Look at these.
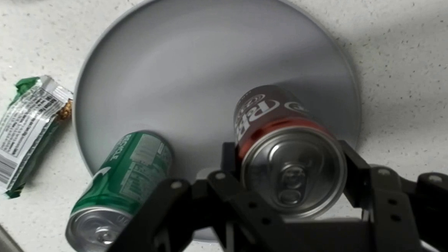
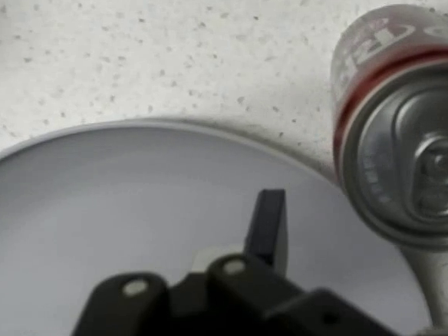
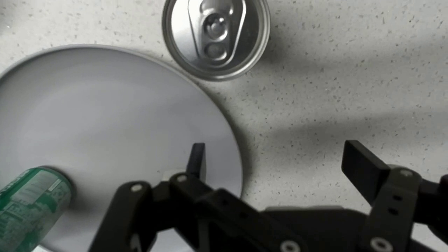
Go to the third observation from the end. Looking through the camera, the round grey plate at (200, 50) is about 243 millimetres away.
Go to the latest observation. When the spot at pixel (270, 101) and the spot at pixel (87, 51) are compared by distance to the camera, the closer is the spot at pixel (87, 51).
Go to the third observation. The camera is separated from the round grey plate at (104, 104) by 245 millimetres.
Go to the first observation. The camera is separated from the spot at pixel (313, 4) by 230 millimetres.
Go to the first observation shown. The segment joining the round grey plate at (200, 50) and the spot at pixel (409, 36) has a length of 184 millimetres.
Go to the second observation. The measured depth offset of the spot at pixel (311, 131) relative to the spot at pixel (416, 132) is 113 millimetres.
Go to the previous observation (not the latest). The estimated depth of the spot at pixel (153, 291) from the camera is 110 millimetres.
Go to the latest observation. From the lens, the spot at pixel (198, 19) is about 124 millimetres away.
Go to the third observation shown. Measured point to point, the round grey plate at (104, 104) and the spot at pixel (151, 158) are 71 millimetres apart.
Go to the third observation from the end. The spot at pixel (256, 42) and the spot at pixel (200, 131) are 100 millimetres apart.
